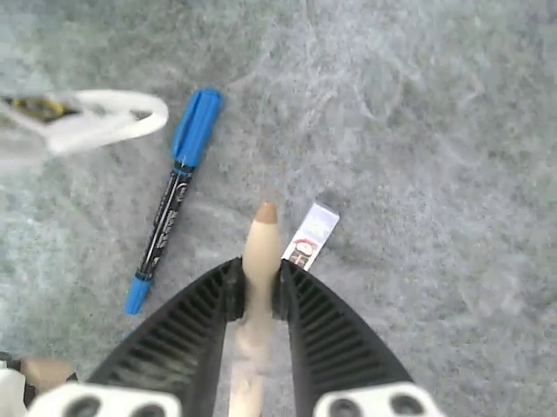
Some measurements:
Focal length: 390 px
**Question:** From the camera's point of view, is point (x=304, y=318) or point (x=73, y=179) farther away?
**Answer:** Point (x=73, y=179) is farther.

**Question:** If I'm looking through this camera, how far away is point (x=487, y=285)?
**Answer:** Maybe 8.8 inches.

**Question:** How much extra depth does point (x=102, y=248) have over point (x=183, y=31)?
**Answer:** by 1.4 inches

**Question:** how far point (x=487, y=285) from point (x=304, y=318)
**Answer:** About 6.4 inches apart.

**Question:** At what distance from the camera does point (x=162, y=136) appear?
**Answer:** The depth is 8.5 inches.

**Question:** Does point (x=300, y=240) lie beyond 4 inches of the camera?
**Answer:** Yes.

